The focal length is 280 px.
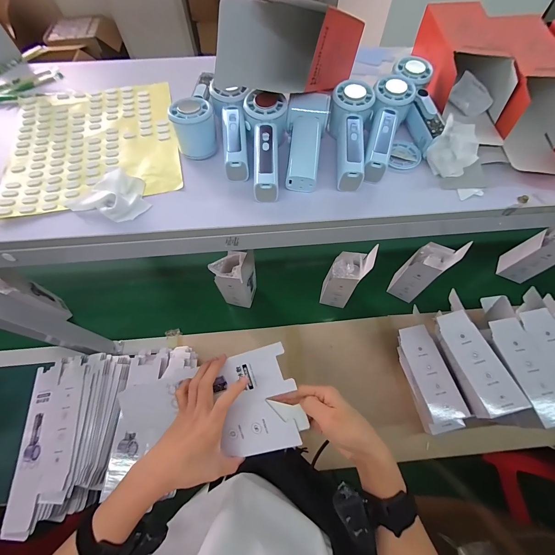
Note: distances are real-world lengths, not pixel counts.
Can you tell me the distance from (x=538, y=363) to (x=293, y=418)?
0.49 m

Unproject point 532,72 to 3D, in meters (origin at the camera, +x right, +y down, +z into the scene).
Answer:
(0.342, -0.274, 0.368)

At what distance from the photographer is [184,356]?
0.63m

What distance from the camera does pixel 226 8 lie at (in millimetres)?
269

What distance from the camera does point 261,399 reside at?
0.39 m

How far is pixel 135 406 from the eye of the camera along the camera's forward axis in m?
0.58

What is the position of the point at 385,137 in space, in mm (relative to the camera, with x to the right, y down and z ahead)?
(144, -187, 367)

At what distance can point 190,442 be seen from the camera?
341 millimetres

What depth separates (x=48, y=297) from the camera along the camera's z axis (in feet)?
2.35

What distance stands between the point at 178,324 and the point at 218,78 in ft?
2.45

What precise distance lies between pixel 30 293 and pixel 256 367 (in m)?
0.63

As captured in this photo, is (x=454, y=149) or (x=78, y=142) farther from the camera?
(x=78, y=142)

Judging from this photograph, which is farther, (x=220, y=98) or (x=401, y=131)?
(x=401, y=131)

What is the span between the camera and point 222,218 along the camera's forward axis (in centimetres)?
40.0

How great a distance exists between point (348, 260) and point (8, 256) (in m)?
0.60

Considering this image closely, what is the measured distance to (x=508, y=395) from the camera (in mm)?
486

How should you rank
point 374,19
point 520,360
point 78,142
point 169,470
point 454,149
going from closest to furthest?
point 169,470 → point 454,149 → point 78,142 → point 520,360 → point 374,19

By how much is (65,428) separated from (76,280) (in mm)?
398

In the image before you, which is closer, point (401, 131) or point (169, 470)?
point (169, 470)

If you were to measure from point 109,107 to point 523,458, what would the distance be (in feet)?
5.63

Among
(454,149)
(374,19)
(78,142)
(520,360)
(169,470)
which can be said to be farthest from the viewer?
(374,19)

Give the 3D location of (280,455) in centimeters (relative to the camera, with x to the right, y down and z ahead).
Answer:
(0.4, 31.6, 49.0)

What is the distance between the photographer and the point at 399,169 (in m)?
0.40
